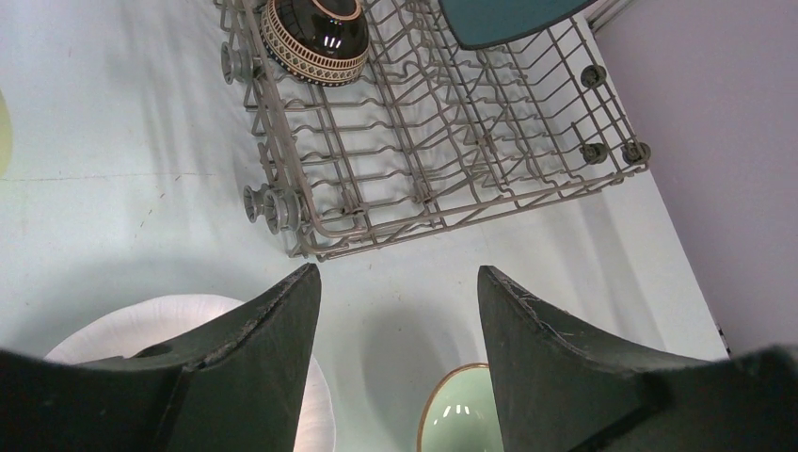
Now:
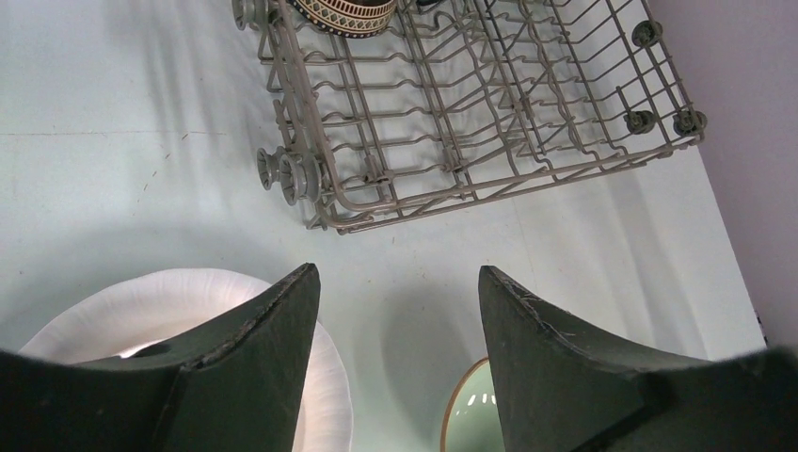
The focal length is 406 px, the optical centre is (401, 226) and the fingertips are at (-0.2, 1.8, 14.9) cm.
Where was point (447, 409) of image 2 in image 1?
[421, 420]
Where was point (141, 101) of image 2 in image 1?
[139, 147]
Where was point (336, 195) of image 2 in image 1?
[314, 224]
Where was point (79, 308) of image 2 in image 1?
[84, 332]
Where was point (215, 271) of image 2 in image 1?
[206, 297]
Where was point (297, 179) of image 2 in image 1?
[280, 211]
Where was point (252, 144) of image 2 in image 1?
[239, 183]
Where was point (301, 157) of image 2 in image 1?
[283, 192]
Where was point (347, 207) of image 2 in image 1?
[325, 235]
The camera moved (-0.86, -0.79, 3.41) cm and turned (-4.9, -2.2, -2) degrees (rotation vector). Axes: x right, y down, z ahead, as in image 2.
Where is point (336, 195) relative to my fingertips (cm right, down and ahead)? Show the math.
Same point in image 1: (314, 224)
Lens distortion: small
Without the rotation = (314, 224) rotated by (4.9, 2.2, 2) degrees = (331, 187)
Shift in y = 187 - 195 = -8 px, too small to triangulate
Depth ≈ 22.8 cm
Right of the camera = (x - centre x) * depth / focal length = (336 - 401) * 22.8 / 406 = -3.7 cm
Down from the camera = (y - centre y) * depth / focal length = (195 - 226) * 22.8 / 406 = -1.7 cm
From the fingertips = (right, down, depth) - fingertips = (-3.7, -1.7, 22.8) - (-0.2, 1.8, 14.9) = (-3.5, -3.5, 7.9) cm
Between the fingers? no
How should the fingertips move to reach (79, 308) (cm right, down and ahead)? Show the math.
Same point in image 1: (84, 332)
Lens distortion: small
Without the rotation = (84, 332) rotated by (4.9, 2.2, 2) degrees = (111, 283)
Shift in x = 111 - 79 = 32 px
Pixels from centre = 111 - 401 = -290 px
Depth = (focal length * move right - pixels from centre * move ahead) / shift = (406 * (-0.86) - (-290) * 3.41) / 32 = (-349.16 - (-988.9)) / 32 = 639.74 / 32 = 20.0 cm
Right of the camera ≈ -16.1 cm
Down from the camera ≈ 4.1 cm
From the fingertips = (right, down, depth) - fingertips = (-16.1, 4.1, 20.0) - (-0.2, 1.8, 14.9) = (-15.9, 2.3, 5.1) cm
Between the fingers? no
